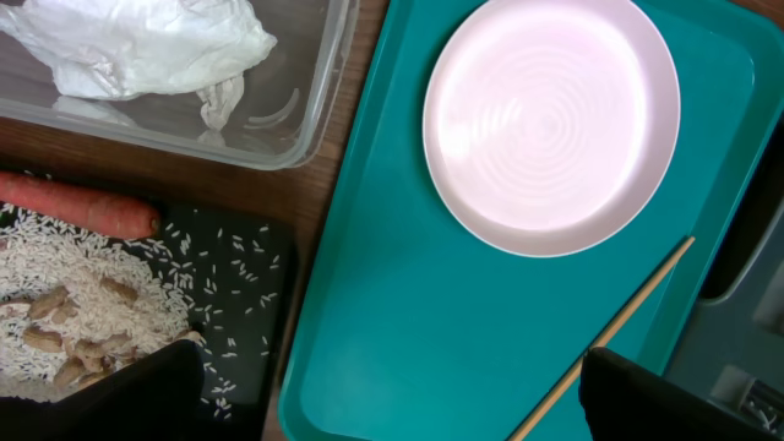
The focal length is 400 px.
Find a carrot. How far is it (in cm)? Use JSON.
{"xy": [107, 213], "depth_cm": 24.4}
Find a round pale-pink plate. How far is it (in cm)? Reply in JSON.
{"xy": [551, 121], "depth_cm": 28.9}
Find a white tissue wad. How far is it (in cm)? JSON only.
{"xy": [124, 49], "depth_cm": 21.8}
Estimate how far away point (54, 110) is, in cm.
23.3
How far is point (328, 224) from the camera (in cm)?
27.9
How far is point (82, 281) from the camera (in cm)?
26.9
